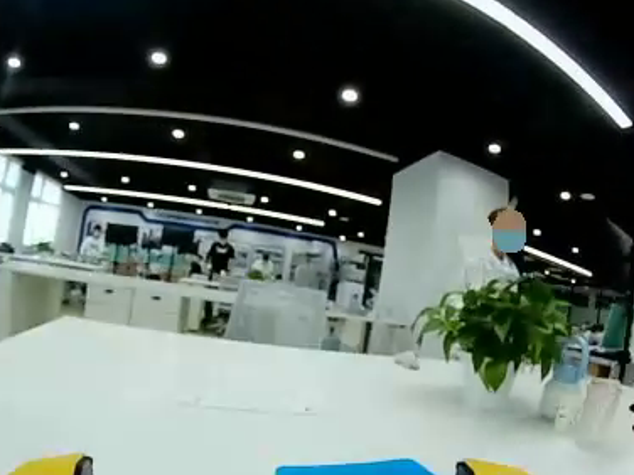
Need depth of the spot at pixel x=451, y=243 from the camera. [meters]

approx. 3.203 m

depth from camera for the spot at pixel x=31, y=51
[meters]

approx. 2.019 m

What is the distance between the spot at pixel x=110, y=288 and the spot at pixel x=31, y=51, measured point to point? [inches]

approx. 89.5 in

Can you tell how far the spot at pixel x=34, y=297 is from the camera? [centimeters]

approx. 230.0 cm

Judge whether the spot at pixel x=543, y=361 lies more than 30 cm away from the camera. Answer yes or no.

yes

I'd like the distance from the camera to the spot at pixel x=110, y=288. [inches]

approx. 89.0 in

